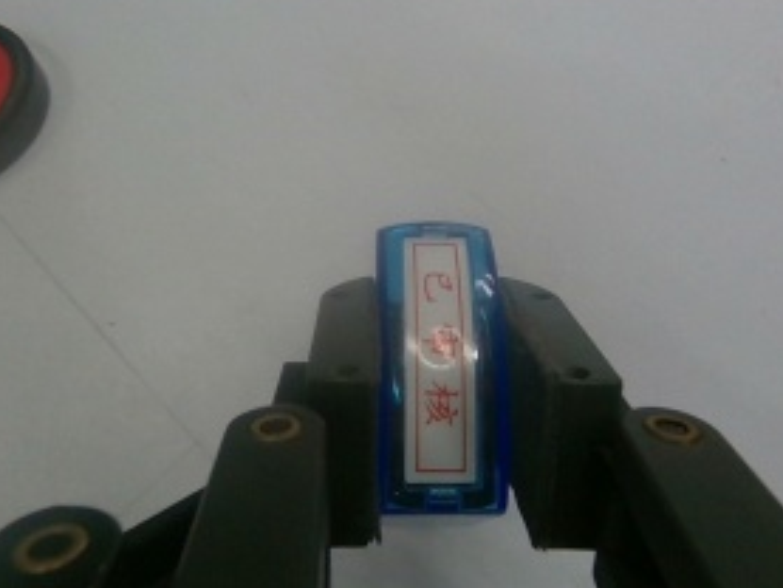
The length of the red-lettered white label is about 1.3 inches.
In this image, the depth of the red-lettered white label is roughly 3.3 inches.
